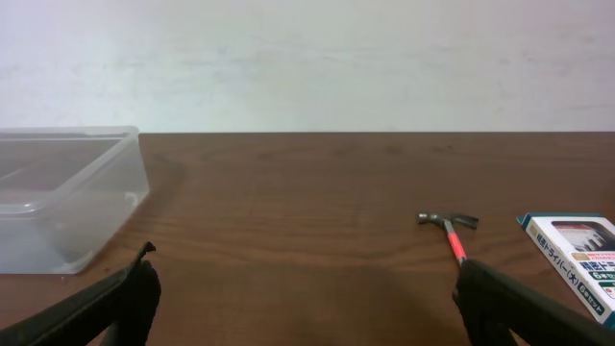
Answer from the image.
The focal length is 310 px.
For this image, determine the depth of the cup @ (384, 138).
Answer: I don't see the cup anywhere in the frame.
From where the camera stands, is the spot at pixel (308, 132) or the spot at pixel (153, 196) closer?
Answer: The spot at pixel (153, 196)
Find the plain pale wall. Give the pixel, then the depth in millimetres.
Answer: (307, 58), 552 mm
